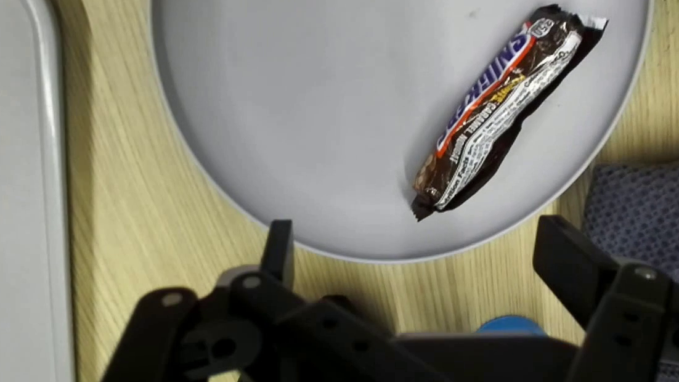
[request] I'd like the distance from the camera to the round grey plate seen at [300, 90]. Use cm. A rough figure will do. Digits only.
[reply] 26
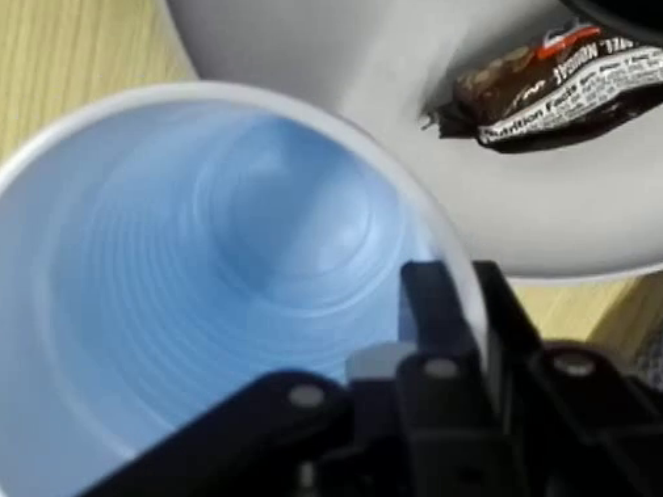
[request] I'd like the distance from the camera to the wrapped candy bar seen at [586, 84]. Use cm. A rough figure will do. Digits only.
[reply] 30
